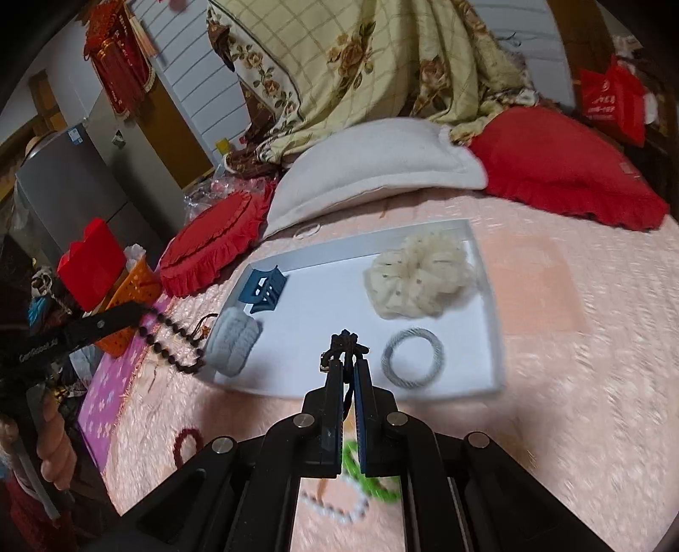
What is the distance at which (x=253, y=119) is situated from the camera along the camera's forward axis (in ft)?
2.594

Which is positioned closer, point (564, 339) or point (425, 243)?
point (564, 339)

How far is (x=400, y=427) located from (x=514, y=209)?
360mm

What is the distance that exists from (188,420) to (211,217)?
1.430ft

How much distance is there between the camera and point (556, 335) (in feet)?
0.580

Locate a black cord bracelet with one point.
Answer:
[346,342]

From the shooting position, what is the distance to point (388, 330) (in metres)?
0.258

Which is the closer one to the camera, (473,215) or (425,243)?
(425,243)

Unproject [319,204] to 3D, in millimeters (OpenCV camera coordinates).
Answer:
(-37, -164, 417)

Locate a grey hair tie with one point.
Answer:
(412, 358)

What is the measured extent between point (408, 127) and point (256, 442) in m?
0.510

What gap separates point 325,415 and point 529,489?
0.227 feet

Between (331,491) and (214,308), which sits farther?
(214,308)

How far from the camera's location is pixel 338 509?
0.163 meters

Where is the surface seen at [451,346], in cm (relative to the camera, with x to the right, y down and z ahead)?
(10.0, 4.0, 22.1)

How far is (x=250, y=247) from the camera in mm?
473

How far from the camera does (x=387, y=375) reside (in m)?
0.226

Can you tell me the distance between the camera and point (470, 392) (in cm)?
18.6

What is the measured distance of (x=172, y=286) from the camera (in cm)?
53.7
